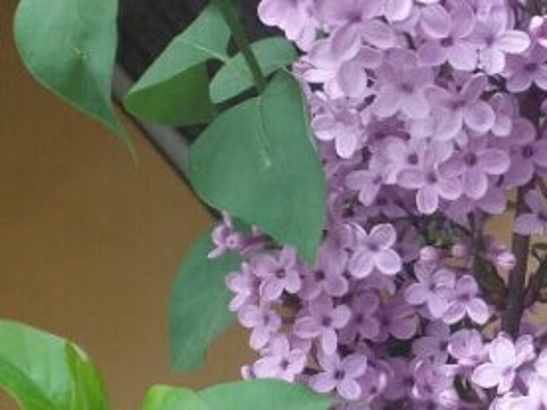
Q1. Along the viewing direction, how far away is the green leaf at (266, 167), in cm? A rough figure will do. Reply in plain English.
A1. Relative to the camera, the green leaf at (266, 167) sits at a depth of 66 centimeters.

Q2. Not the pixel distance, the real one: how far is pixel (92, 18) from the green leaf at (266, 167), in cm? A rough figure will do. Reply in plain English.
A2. distance from pixel (92, 18) to the green leaf at (266, 167) is roughly 6 centimeters

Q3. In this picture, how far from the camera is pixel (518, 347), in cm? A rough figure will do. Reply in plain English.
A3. The depth of pixel (518, 347) is 69 centimeters.

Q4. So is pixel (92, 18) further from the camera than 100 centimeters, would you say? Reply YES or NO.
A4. NO

